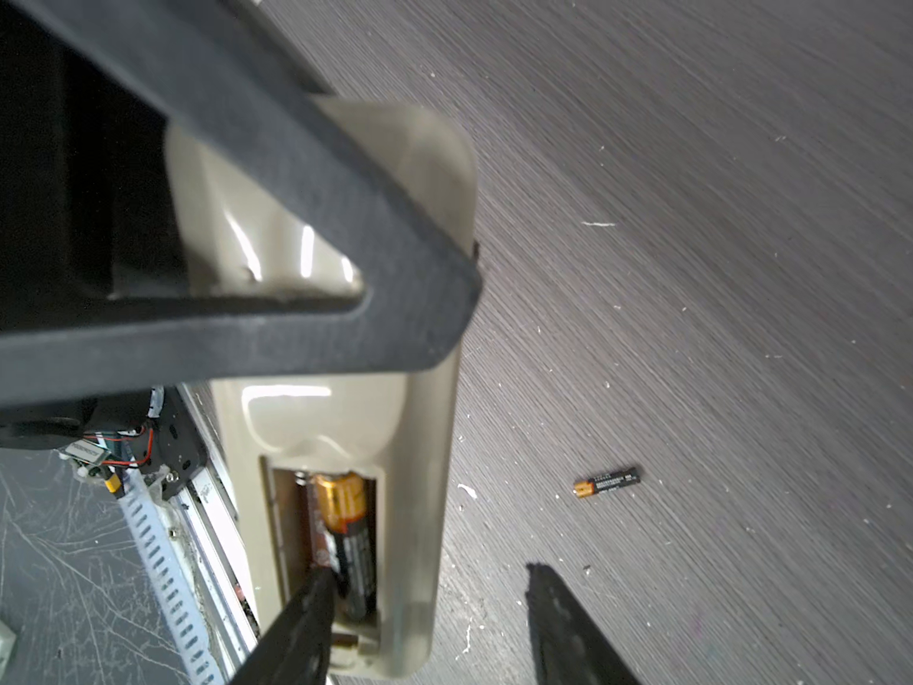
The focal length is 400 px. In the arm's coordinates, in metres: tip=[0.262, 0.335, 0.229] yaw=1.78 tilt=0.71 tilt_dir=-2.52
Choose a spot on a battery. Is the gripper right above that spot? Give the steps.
Battery: at (343, 500)
Where the gripper would land: (428, 584)
Gap right in the image ≈ -0.011 m
Gap up in the image ≈ 0.022 m
Image right, in the arm's axes = (cos(yaw), sin(yaw)) = (cos(1.78), sin(1.78)) = (-0.208, 0.978)
Image up, in the arm's axes = (-sin(yaw), cos(yaw)) = (-0.978, -0.208)
Move = gap right × image right + gap up × image up = -0.011 × (-0.208, 0.978) + 0.022 × (-0.978, -0.208) = (-0.019, -0.015) m
Target = tip + move = (0.262, 0.335) + (-0.019, -0.015) = (0.243, 0.320) m
Distance to move = √((-0.019)² + (-0.015)²) = 0.024 m
Lined up (within 0.02 m)? 0.024 ≥ 0.02, so no
